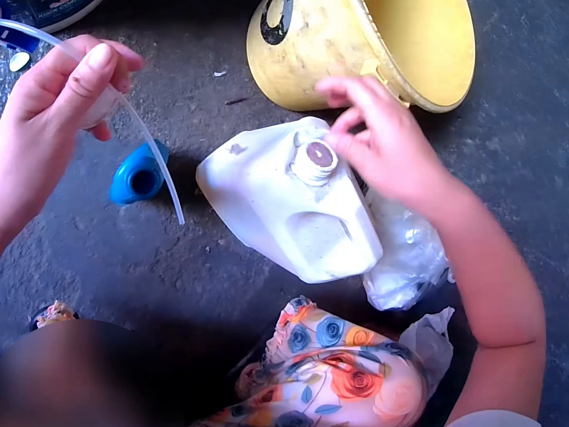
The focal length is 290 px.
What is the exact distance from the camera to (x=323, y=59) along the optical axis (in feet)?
1.03

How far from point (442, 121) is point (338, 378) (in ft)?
2.00

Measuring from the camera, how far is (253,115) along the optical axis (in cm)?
49.3

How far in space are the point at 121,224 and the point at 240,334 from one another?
0.31 metres

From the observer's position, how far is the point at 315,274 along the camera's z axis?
32.8cm

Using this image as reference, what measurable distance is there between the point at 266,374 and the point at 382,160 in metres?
0.41

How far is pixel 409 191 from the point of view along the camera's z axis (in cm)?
19.7

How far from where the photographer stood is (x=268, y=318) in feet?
1.84

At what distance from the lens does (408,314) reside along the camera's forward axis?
2.326ft

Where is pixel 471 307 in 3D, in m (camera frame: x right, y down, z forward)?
(0.180, 0.085, 0.225)

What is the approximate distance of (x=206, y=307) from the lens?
49.7 cm

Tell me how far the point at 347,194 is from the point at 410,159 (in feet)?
0.30

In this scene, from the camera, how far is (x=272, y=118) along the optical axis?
1.685 ft

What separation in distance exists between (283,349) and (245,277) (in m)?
0.15

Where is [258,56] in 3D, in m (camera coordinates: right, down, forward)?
(-0.037, -0.256, 0.426)

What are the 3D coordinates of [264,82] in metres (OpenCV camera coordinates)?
(-0.029, -0.223, 0.459)

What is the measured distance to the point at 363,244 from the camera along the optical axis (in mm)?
289

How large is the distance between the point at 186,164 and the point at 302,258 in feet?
0.88
